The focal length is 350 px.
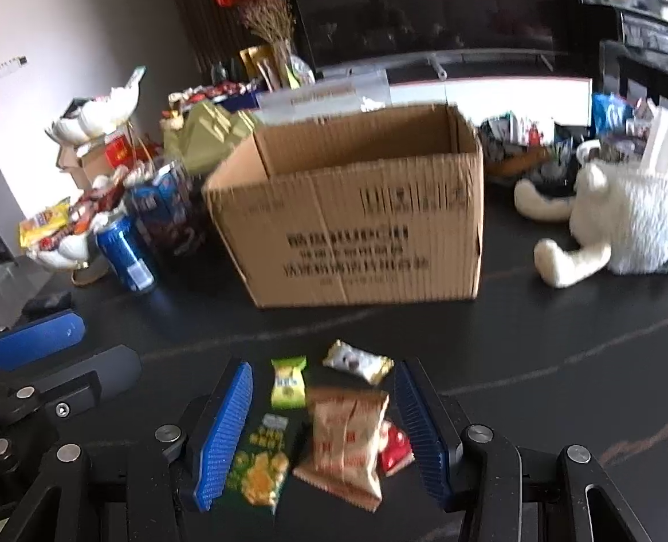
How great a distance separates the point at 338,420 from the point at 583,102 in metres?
1.56

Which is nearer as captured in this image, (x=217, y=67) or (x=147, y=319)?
(x=147, y=319)

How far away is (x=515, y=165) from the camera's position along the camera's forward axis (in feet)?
1.36

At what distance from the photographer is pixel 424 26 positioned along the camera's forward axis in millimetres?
1265

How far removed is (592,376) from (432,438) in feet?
0.81

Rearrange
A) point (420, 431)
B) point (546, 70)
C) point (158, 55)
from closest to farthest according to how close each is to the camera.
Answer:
1. point (420, 431)
2. point (546, 70)
3. point (158, 55)

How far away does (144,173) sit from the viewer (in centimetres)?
45.3

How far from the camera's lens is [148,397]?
0.31m

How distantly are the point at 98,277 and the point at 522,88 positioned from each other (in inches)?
58.55

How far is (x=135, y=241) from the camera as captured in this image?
1.391ft

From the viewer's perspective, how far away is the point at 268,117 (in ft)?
1.66

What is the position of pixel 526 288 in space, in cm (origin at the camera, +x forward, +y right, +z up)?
(31.7, 19.3, -1.7)

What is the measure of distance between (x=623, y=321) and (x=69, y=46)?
122.49 inches

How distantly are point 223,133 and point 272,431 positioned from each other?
45.0 centimetres

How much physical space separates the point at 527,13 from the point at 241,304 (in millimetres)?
1716

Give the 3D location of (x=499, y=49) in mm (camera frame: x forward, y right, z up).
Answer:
(1245, 763, 1005)

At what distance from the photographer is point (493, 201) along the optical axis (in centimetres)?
43.9

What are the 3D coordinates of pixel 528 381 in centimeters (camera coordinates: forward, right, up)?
(24.4, 15.8, -8.9)

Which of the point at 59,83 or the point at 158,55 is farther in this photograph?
the point at 158,55

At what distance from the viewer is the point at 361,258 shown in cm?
30.7

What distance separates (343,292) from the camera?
0.34 metres

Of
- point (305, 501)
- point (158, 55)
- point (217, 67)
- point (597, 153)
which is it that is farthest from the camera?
point (158, 55)

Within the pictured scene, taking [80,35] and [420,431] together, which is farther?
[80,35]
